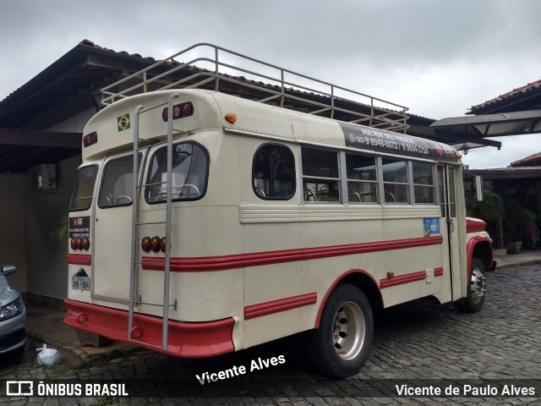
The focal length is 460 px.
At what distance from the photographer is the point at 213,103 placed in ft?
12.3

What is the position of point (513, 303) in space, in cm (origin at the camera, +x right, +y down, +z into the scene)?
(432, 178, 820)

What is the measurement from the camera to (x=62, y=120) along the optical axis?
8.34 metres

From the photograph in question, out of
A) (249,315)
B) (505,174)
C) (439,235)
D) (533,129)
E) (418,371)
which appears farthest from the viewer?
(505,174)

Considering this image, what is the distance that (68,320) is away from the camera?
4680mm

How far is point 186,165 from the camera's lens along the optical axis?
12.6ft

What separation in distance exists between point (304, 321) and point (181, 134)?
2010 millimetres

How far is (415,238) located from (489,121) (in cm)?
612

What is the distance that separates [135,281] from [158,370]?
5.15 feet

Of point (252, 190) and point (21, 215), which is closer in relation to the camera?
point (252, 190)

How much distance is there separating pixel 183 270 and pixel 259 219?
30.8 inches

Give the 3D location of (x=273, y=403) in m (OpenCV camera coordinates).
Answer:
(0.03, 1.77, 4.07)

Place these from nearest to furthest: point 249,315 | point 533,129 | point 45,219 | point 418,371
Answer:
point 249,315 → point 418,371 → point 45,219 → point 533,129

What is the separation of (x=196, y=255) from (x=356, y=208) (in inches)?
79.5

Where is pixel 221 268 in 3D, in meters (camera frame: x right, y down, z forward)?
(-0.38, 0.51, 3.59)

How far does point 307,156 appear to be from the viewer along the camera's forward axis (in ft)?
14.7

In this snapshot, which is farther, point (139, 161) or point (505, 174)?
point (505, 174)

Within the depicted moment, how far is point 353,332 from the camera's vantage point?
493cm

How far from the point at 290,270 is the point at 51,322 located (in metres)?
4.97

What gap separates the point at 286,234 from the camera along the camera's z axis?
4.14m

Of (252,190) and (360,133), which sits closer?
(252,190)

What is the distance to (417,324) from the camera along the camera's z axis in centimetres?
679

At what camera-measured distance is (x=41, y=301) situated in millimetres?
9078
